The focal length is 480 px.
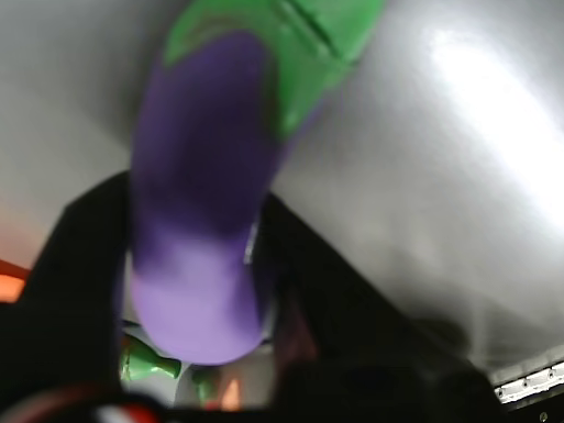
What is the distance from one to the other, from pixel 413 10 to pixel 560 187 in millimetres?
84

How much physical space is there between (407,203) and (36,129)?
109 millimetres

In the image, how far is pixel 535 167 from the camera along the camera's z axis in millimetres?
124

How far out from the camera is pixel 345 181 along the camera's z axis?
13.2 centimetres

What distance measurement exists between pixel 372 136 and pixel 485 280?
0.337ft

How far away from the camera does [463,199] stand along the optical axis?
0.138 meters

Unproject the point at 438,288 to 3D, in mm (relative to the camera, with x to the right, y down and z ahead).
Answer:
(65, 32, 187)

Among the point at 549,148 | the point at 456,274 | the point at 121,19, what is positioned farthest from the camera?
the point at 456,274

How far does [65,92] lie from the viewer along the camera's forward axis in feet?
0.337

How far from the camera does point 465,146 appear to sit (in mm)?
119

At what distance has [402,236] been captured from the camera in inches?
6.08

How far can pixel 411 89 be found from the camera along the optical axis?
0.104 metres

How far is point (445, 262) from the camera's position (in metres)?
0.169

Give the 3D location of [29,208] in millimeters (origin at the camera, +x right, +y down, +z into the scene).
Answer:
(-85, -2, 142)

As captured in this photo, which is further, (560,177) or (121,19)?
(560,177)

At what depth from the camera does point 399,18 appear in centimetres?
8.8

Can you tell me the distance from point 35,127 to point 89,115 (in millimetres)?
18

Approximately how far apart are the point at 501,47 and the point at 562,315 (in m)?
0.195

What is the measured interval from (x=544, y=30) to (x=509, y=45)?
0.010 meters

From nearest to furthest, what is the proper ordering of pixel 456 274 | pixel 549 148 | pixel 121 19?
pixel 121 19 < pixel 549 148 < pixel 456 274

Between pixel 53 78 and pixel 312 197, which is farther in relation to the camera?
pixel 312 197

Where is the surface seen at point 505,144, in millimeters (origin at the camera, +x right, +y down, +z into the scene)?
(62, -19, 117)

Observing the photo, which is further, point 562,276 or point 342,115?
point 562,276
